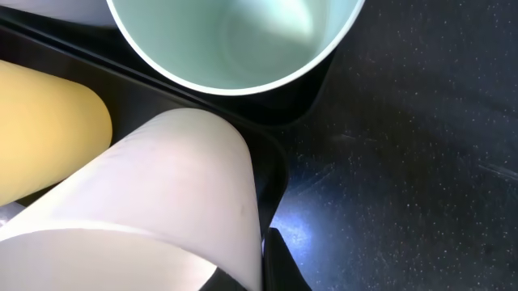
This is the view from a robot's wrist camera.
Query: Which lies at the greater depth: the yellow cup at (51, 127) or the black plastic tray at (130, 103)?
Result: The black plastic tray
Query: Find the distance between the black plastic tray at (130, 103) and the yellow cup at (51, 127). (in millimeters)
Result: Around 48 millimeters
